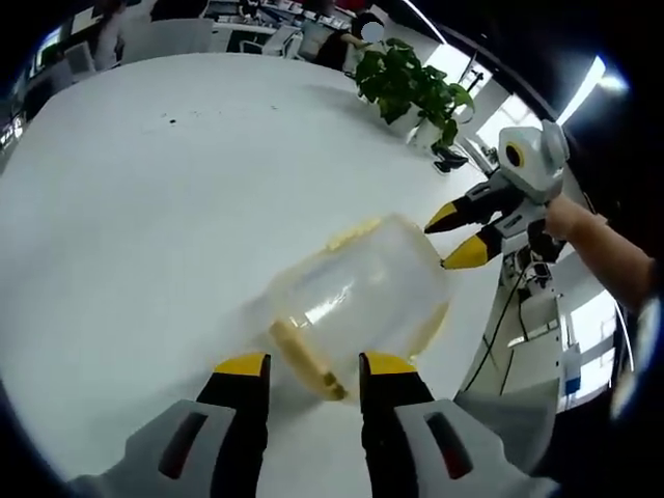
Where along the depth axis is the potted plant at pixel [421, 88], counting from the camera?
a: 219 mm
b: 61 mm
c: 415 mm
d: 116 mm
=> c: 415 mm
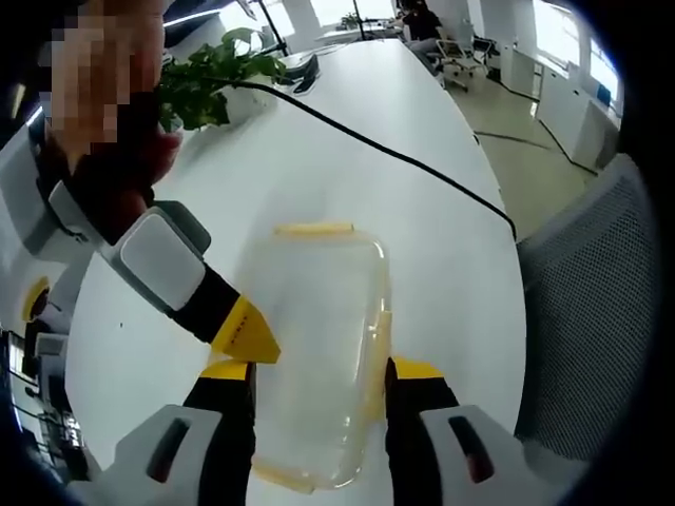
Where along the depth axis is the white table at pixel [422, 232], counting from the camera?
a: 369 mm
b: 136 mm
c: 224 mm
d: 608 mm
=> c: 224 mm
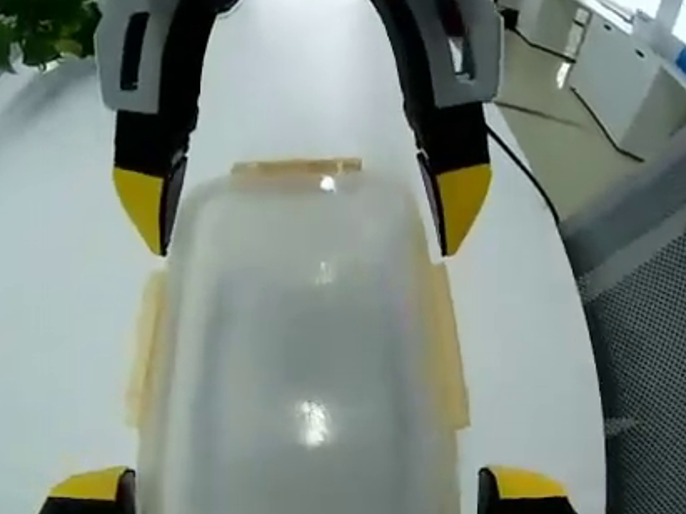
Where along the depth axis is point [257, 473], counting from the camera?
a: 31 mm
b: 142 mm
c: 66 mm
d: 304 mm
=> b: 142 mm
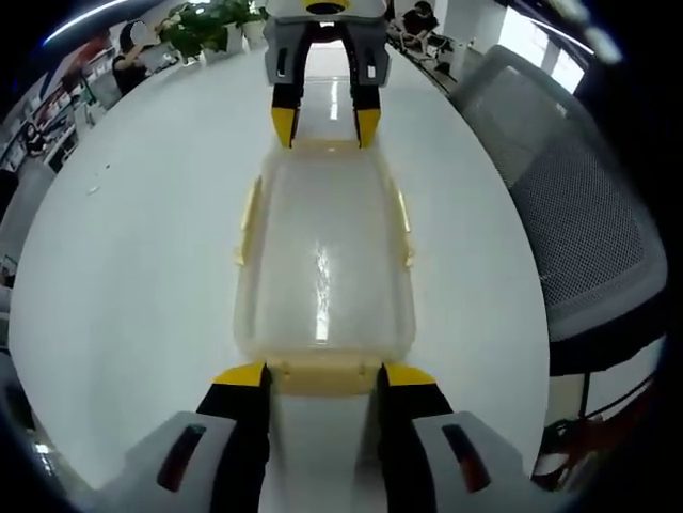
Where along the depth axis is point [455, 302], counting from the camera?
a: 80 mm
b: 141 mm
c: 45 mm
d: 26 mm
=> b: 141 mm
